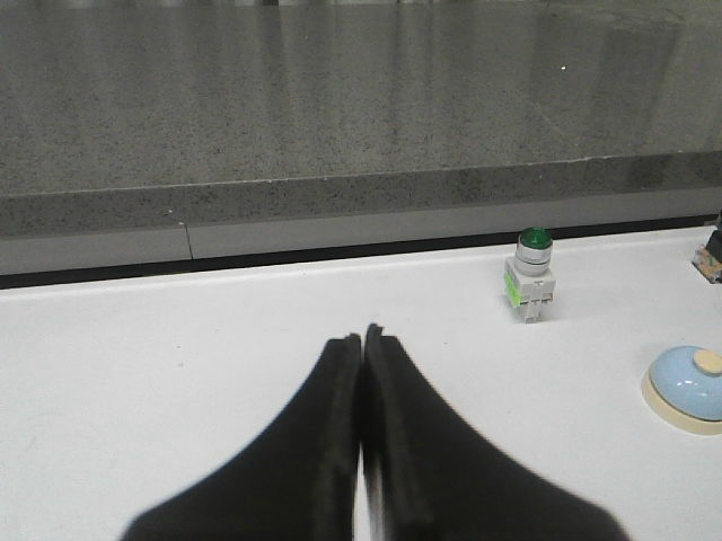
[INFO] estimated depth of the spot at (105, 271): 20.8 inches
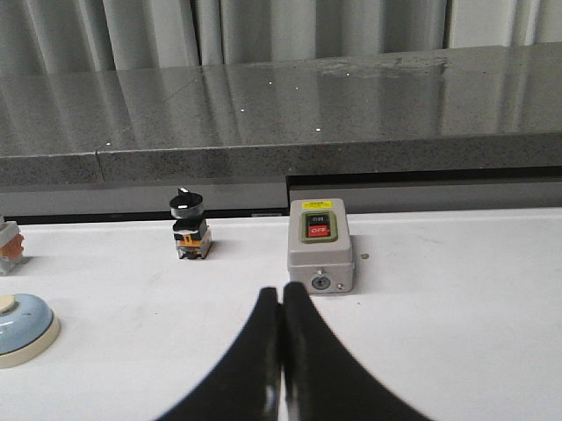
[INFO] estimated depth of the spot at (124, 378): 13.0 inches
